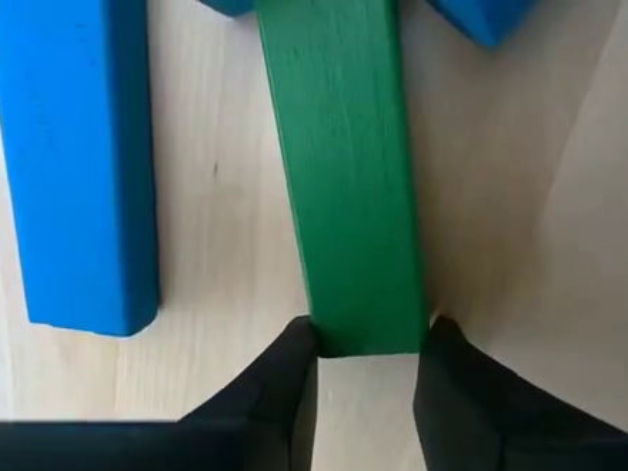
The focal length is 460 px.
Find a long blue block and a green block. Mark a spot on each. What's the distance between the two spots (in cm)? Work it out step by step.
Long blue block: pixel (67, 44), depth: about 8.3 cm
Green block: pixel (330, 40), depth: about 8.0 cm
Offset in the image plane: about 4.8 cm
Depth offset = 8.3 - 8.0 = 0.3 cm
Total distance = sqrt(offset in the image plane^2 + depth offset^2) = sqrt(4.8^2 + 0.3^2) = 4.8 cm
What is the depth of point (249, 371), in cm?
7.6
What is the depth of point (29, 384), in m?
0.132
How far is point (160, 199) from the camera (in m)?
0.105
